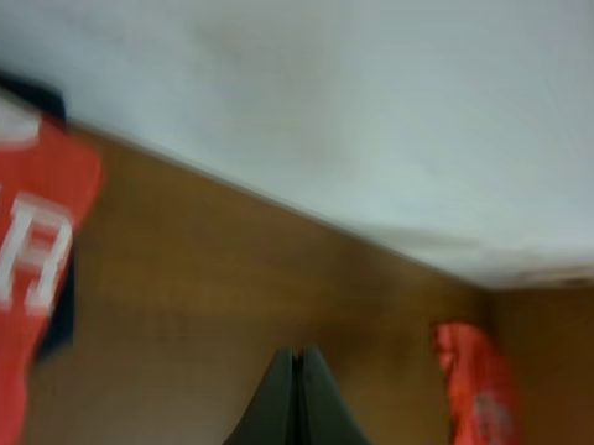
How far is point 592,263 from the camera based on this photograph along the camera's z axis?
0.746m

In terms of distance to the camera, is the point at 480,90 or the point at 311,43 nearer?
the point at 311,43

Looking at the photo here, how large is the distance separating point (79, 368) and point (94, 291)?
0.204ft

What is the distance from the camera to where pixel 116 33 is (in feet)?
0.852

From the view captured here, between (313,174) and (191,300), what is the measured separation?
0.187 m

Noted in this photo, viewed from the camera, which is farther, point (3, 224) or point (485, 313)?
point (485, 313)

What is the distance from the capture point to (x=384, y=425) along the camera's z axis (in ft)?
1.992

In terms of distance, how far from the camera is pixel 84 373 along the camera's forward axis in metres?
0.322

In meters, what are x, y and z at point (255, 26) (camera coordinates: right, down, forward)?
(-0.025, -0.121, 0.247)

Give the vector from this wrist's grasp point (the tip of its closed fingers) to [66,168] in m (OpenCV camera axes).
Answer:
(-0.131, -0.064, 0.133)

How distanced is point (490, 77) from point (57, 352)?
38.1 cm

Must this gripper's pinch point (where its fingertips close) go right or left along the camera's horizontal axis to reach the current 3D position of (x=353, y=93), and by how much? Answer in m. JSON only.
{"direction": "right", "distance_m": 0.042}

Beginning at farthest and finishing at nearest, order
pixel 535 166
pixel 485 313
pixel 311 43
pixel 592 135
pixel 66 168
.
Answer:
pixel 485 313
pixel 535 166
pixel 592 135
pixel 311 43
pixel 66 168

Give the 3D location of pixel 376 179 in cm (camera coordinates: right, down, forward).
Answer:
(9.0, -4.8, 45.1)

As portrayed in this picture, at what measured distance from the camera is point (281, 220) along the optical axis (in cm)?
52.6

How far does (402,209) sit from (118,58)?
38.0 cm

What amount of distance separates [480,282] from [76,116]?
93.8cm

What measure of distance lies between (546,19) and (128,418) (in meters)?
0.418

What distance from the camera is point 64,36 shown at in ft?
0.865

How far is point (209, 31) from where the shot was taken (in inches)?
10.00

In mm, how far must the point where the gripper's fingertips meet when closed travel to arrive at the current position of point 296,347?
424

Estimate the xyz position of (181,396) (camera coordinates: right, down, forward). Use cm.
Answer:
(-10.9, 16.4, 37.8)

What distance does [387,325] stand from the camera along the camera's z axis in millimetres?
667

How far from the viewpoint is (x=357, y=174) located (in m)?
0.443

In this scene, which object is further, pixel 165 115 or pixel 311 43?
pixel 165 115

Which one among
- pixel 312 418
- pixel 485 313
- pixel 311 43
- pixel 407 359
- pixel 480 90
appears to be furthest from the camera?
pixel 485 313

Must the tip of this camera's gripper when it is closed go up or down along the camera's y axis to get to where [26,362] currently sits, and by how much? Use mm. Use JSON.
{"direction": "down", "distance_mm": 40}
